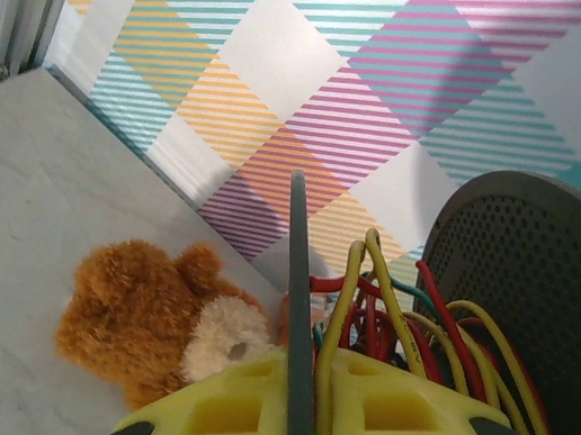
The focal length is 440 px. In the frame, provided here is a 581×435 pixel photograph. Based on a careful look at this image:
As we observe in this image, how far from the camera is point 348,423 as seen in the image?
0.211ft

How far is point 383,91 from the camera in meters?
0.354

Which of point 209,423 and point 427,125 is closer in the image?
point 209,423

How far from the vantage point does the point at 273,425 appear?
6.4 cm

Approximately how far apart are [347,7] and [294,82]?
7.9 cm

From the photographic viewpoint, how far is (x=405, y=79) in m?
0.340

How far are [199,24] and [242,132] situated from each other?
0.344 feet

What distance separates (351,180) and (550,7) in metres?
0.205

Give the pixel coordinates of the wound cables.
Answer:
(385, 311)

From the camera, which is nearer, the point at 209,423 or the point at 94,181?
the point at 209,423

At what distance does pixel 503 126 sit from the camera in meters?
0.329

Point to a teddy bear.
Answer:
(154,317)

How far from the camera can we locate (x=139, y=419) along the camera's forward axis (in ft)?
0.216

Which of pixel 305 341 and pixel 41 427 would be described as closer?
pixel 305 341

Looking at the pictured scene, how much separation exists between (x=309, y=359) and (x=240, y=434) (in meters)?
0.014

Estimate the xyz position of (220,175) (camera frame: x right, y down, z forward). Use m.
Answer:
(-0.076, -0.045, 0.483)

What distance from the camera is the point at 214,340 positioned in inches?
13.92

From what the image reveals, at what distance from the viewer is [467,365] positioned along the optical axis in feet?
0.404

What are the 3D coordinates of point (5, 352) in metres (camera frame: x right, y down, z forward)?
(-0.219, 0.104, 0.347)
